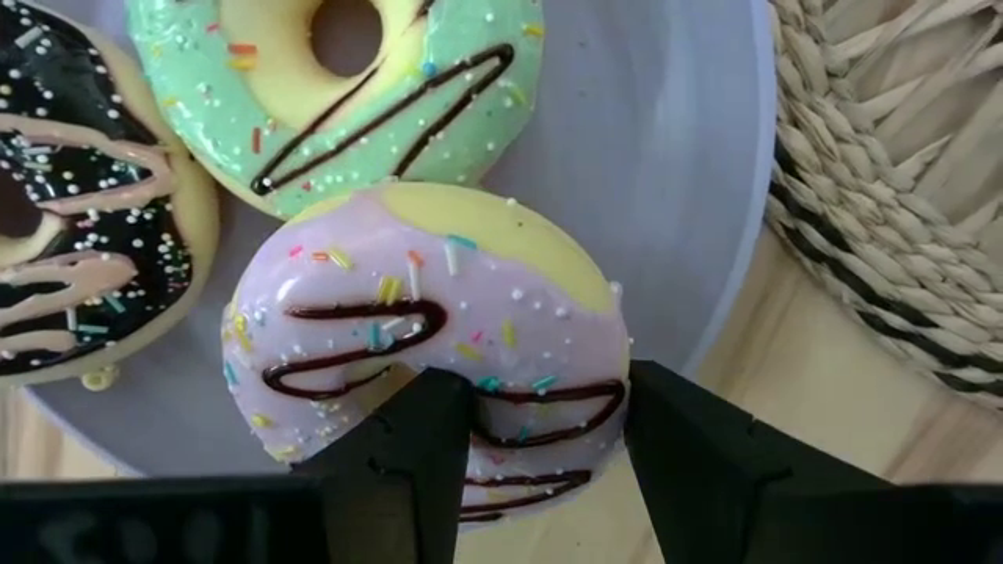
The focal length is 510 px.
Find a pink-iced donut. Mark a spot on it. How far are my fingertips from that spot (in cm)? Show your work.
Where the fingertips would meet: at (553, 375), depth ≈ 11.0 cm
Pink-iced donut: at (419, 274), depth ≈ 8.3 cm
Forward = object depth - fingertip depth = 8.3 - 11.0 = -2.7 cm
Right of the fingertips ≈ -2.4 cm
Down from the fingertips ≈ -2.1 cm
Straight-line distance = √(forward² + right² + down²) = √((-2.7)² + (-2.4)² + (-2.1)²) = 4.2 cm
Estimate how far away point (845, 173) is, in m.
0.12
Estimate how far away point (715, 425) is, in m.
0.07
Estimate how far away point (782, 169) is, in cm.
12.3
